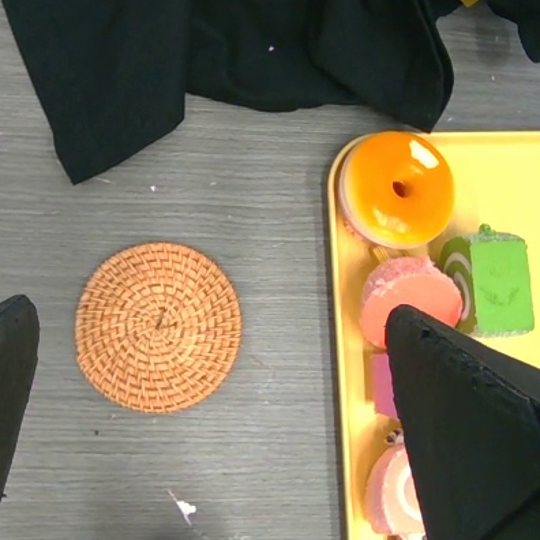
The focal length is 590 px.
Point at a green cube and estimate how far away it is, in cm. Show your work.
Pixel: (484, 255)
Edges: (457, 284), (530, 276)
Span in pixels = √((530 - 457)² + (284 - 276)²) = 73 px
True span ≈ 3.9 cm
Distance = focal length · true span / span in pixels = 590 · 3.9 / 73 = 31.5 cm
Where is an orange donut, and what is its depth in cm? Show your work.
Pixel: (397, 183)
Edges: (396, 131), (396, 248)
Span in pixels = 248 - 131 = 117 px
True span ≈ 6.8 cm
Distance = focal length · true span / span in pixels = 590 · 6.8 / 117 = 34.3 cm
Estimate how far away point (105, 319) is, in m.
0.342
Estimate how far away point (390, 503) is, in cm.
31.0
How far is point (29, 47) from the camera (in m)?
0.354
